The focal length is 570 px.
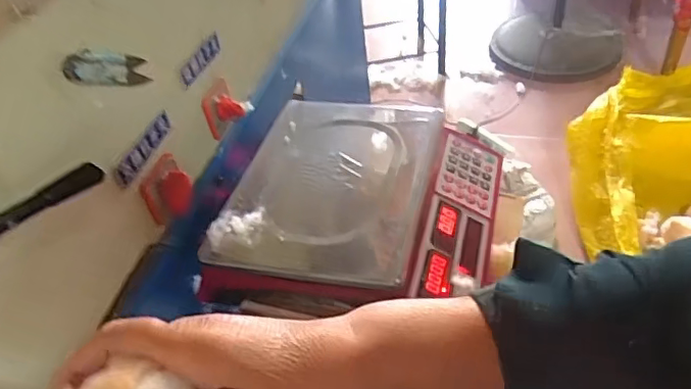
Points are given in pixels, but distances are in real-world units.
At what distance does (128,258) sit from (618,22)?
72.39 inches

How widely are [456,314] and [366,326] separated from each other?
5.0cm

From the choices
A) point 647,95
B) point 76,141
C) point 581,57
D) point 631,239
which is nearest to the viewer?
point 76,141

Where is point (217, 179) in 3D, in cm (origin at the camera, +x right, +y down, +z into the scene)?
(-15.6, -2.0, 71.9)

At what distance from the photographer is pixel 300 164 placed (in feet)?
2.330

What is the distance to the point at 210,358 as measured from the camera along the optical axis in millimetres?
266

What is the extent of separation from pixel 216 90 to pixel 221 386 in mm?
522

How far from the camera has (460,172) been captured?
28.90 inches

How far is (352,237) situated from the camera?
617mm

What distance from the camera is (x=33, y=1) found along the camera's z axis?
440mm

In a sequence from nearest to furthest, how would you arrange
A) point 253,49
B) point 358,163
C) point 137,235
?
point 137,235
point 358,163
point 253,49

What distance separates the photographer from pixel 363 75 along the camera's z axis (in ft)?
5.786

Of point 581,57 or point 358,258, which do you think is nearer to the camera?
point 358,258

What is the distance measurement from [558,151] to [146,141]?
1.134 m

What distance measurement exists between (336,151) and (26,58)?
360 mm

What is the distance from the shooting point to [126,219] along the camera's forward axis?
0.593 m

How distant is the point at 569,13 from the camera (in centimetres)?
178.2

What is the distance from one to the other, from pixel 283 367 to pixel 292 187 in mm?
425

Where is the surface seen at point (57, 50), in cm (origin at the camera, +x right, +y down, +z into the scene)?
(-23.0, -11.6, 47.5)

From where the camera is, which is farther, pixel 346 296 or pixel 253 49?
pixel 253 49

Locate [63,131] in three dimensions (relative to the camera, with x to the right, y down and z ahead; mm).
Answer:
(-232, -53, 493)

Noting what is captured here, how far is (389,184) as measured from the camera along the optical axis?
68.0 centimetres

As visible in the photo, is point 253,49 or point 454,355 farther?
point 253,49
